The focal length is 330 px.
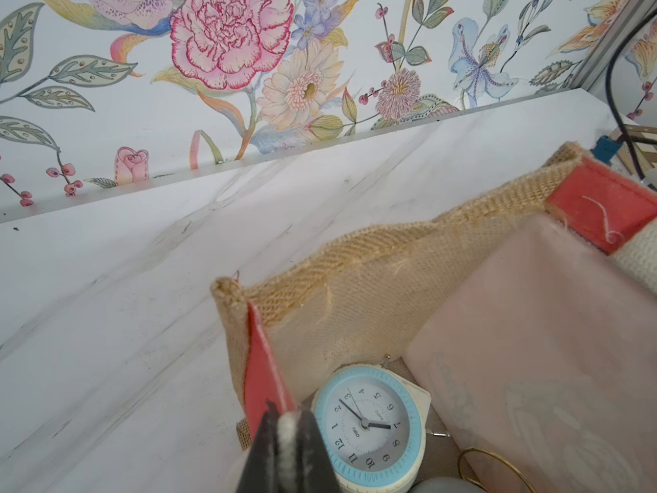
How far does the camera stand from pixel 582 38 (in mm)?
698

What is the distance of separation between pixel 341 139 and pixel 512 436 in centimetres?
45.1

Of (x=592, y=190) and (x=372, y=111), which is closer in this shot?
(x=592, y=190)

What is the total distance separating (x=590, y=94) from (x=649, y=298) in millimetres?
759

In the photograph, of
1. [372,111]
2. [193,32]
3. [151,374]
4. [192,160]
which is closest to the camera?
[151,374]

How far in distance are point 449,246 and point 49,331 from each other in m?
0.373

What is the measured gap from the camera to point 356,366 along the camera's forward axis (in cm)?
25.4

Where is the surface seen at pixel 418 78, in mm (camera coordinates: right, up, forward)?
(148, 266, 578)

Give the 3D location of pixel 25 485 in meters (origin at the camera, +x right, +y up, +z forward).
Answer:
(-0.242, -0.179, 0.235)

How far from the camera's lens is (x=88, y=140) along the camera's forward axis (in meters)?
0.378

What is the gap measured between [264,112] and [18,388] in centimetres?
41.2

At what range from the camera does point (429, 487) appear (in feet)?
0.789

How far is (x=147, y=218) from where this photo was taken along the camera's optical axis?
39.4cm

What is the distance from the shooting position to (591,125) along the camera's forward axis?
666mm

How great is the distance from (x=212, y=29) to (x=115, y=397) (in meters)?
0.382

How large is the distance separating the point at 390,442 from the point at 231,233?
27.6 centimetres

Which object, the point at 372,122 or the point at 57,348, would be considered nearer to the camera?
the point at 57,348

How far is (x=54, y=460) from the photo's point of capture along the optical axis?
24.7 cm

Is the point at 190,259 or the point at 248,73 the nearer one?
the point at 190,259

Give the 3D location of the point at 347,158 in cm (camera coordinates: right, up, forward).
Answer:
(2.6, 12.9, 51.7)

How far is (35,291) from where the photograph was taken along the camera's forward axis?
320 millimetres

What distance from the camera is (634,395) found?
0.183 meters

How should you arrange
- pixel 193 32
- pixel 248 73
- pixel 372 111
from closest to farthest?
1. pixel 193 32
2. pixel 248 73
3. pixel 372 111
